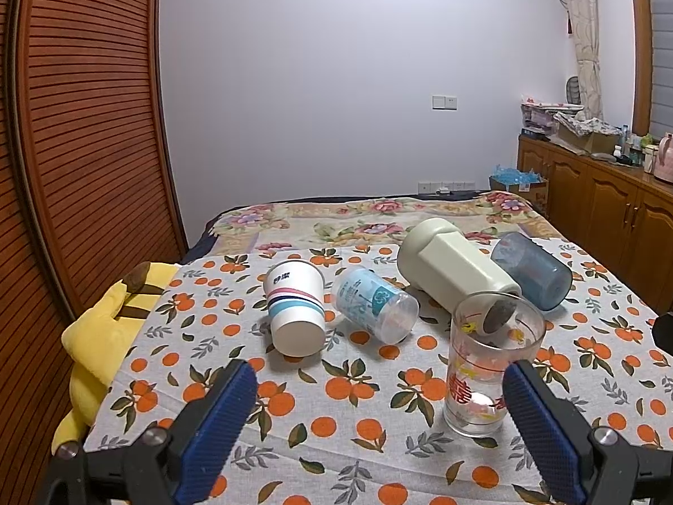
Compare the yellow plush toy with the striped paper cup located at [294, 307]: which one is closer to the camera?
Options: the yellow plush toy | the striped paper cup
the striped paper cup
So how far away from us is the cream hexagonal cup located at [455, 267] in this picture?
Options: 211 millimeters | 353 millimeters | 590 millimeters
353 millimeters
Depth comparison between the light blue plastic cup located at [375, 304] and the wooden cabinet: which is farther?
Options: the wooden cabinet | the light blue plastic cup
the wooden cabinet
Tell me the actual length of the light blue plastic cup located at [375, 304].
Options: 48 millimeters | 94 millimeters
94 millimeters
I'd like the distance from the camera to the table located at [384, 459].
Options: 232 millimeters | 1074 millimeters | 108 millimeters | 499 millimeters
232 millimeters
